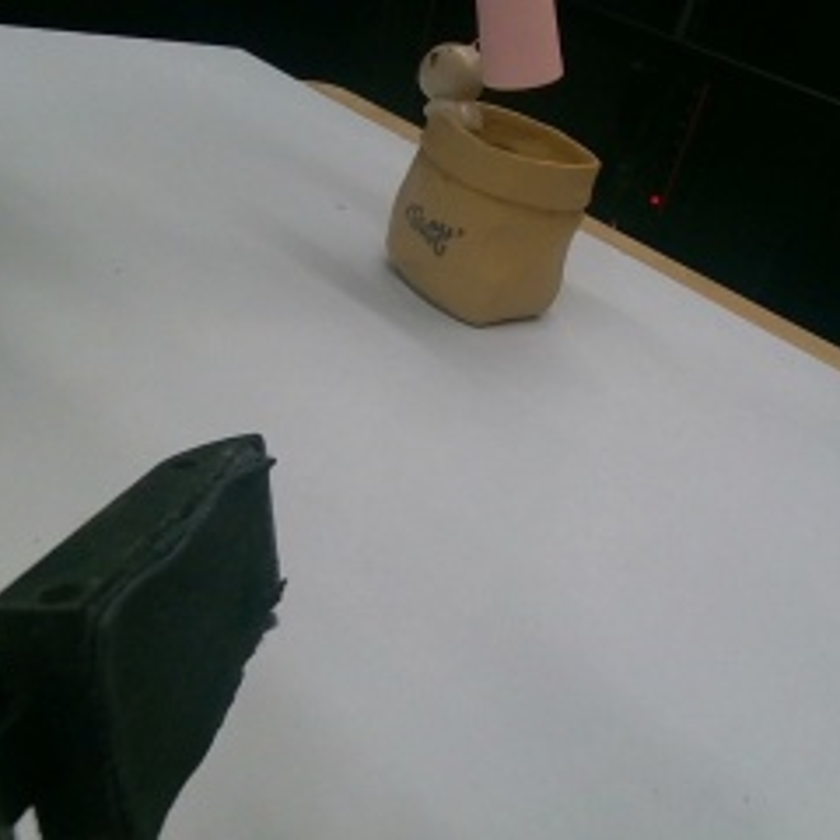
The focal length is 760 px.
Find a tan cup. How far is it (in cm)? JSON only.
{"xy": [498, 183], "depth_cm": 30.1}
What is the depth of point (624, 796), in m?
0.167
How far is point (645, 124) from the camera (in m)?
1.752
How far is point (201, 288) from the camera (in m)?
0.297
